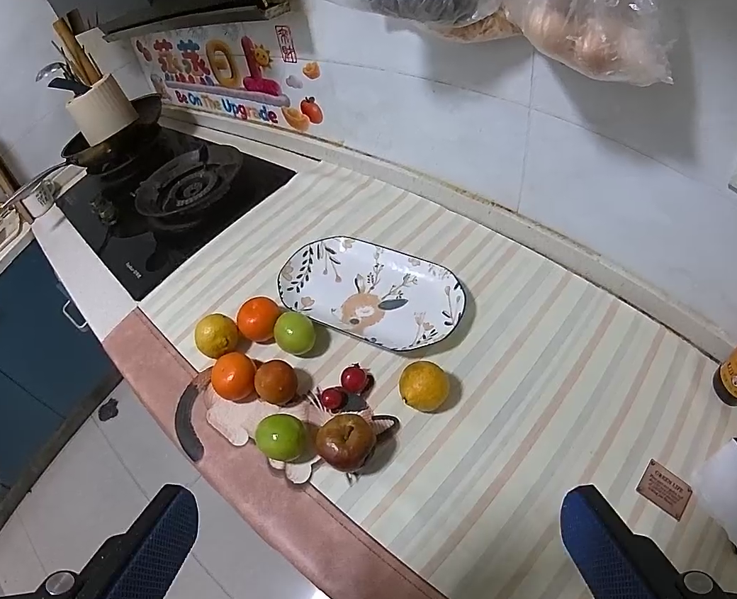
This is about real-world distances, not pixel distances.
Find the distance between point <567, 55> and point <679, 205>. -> Roughly 24.5 centimeters.
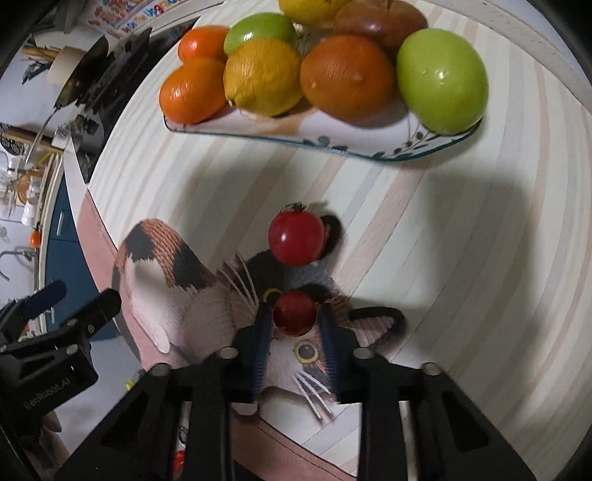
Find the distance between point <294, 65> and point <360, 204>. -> Roughly 9.4 centimeters.
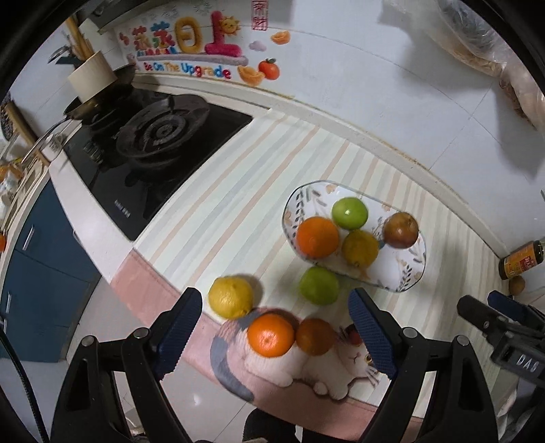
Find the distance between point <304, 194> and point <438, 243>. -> Roughly 31.9 centimeters.
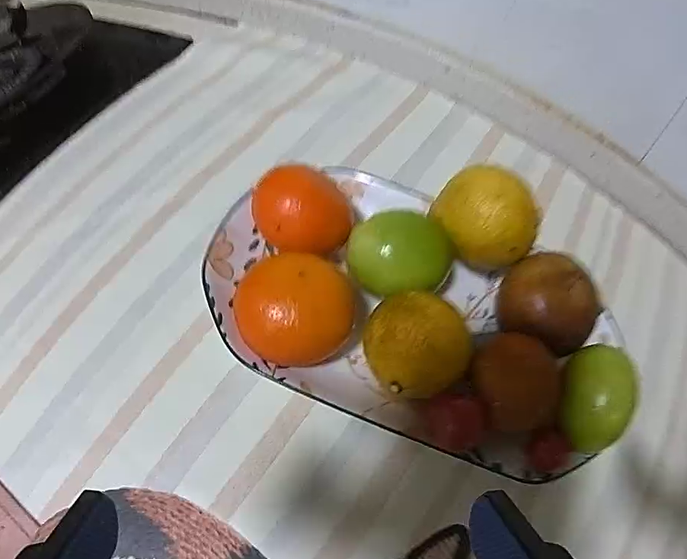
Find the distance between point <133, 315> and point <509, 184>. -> Roughly 24.2 centimeters.
